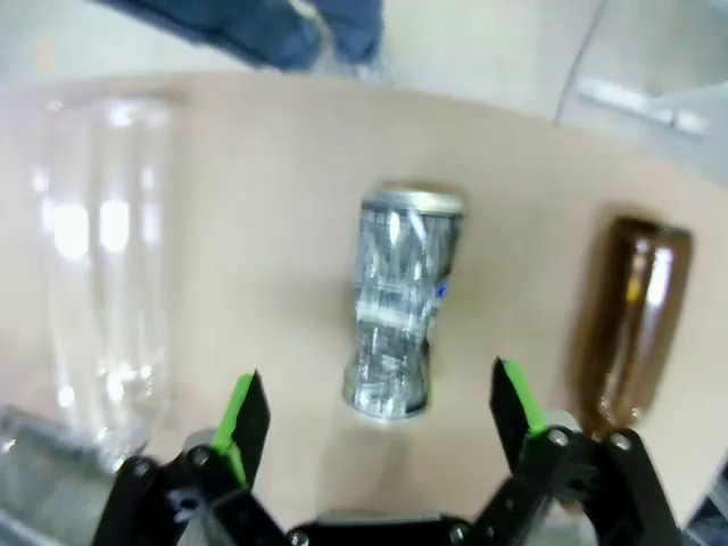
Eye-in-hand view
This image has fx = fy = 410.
which nearer the surface at (436, 116) vs the surface at (615, 130)	the surface at (436, 116)
which nearer the surface at (172, 325) vs the surface at (365, 410)	the surface at (365, 410)
true distance the surface at (559, 245) to the surface at (172, 325)	9.8 inches
lens-to-surface at (559, 245) distance	8.7 inches
the surface at (594, 250) depth estimate	8.7 inches
distance from camera to the surface at (299, 305)	9.6 inches
